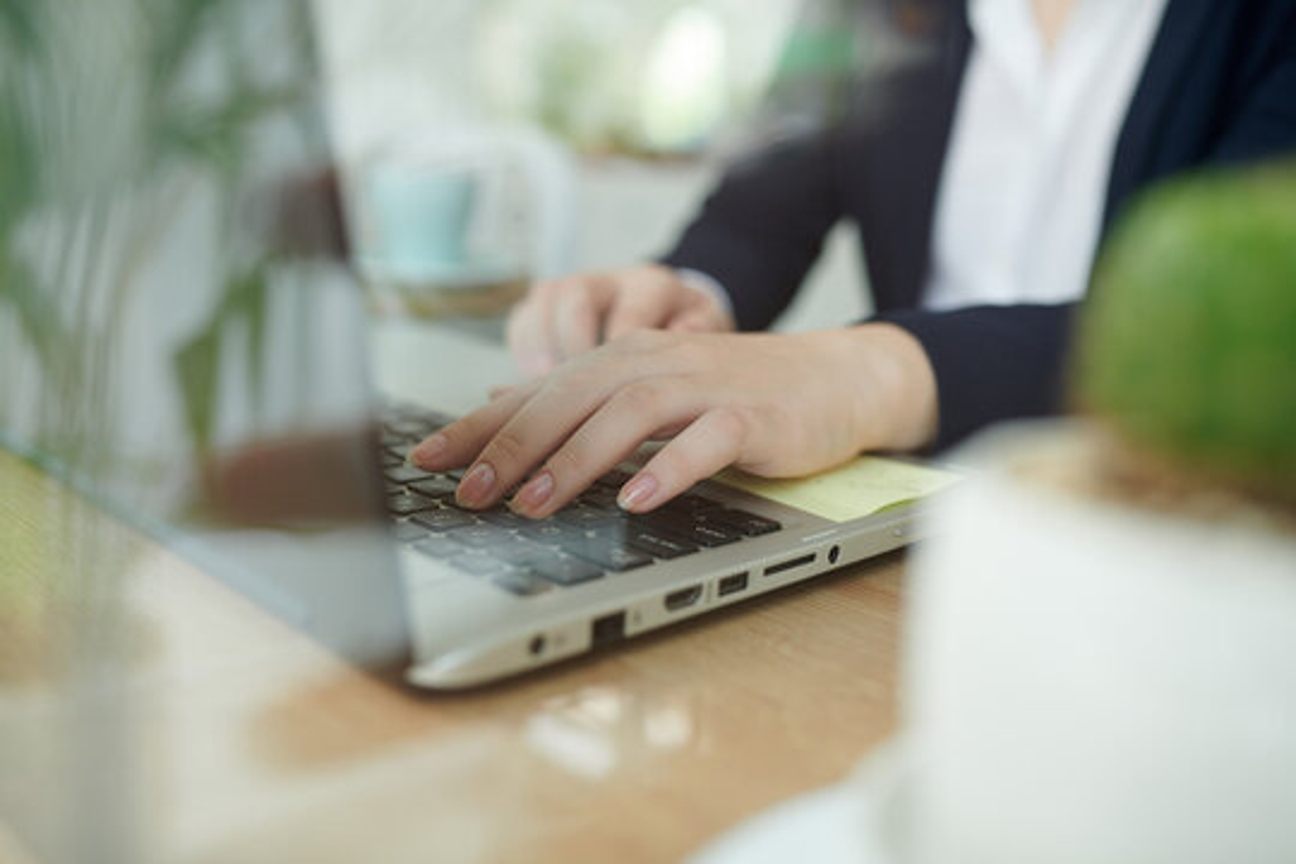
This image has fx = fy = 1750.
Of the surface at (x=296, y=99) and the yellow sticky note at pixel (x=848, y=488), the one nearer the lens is the surface at (x=296, y=99).
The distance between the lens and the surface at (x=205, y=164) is 404 mm.
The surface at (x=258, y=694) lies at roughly 440 mm from the camera.
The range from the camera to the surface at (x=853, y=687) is 465 mm.
